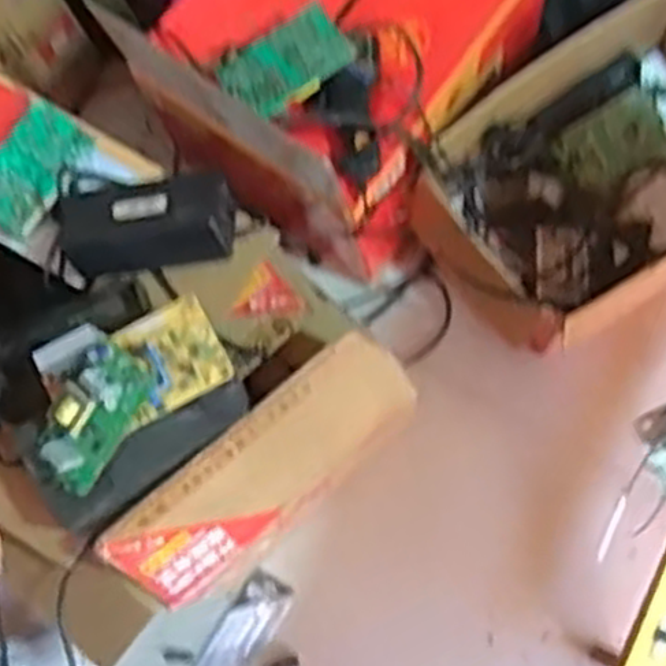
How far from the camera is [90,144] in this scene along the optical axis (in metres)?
1.044

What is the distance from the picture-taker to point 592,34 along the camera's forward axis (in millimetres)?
1133

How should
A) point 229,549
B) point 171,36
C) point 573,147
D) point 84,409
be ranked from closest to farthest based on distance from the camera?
point 84,409
point 229,549
point 171,36
point 573,147

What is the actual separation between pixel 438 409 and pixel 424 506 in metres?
0.123

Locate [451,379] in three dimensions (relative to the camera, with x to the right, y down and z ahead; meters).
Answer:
(0.150, 0.059, 1.285)

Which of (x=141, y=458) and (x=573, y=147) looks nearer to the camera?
(x=141, y=458)

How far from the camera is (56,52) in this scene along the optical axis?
4.247 feet

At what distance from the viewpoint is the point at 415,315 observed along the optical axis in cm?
128.9

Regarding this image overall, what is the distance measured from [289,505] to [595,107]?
620 millimetres

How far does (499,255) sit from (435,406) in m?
0.213

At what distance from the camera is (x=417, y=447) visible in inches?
50.36

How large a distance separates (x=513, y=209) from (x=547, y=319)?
21.4 centimetres

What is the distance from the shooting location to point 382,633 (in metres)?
1.213

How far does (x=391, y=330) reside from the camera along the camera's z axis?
129.2 centimetres

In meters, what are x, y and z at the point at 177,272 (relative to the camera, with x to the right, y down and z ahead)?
(-0.148, -0.057, 1.014)

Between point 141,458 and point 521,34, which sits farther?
point 521,34

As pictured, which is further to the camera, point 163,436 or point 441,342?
point 441,342

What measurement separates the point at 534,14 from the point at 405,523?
2.039 feet

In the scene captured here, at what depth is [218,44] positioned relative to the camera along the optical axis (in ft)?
3.625

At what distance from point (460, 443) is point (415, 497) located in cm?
8.7

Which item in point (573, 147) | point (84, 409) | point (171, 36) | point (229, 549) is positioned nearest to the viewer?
point (84, 409)

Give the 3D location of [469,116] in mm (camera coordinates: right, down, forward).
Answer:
(153, -241, 1146)

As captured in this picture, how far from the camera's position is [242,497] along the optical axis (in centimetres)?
94.7
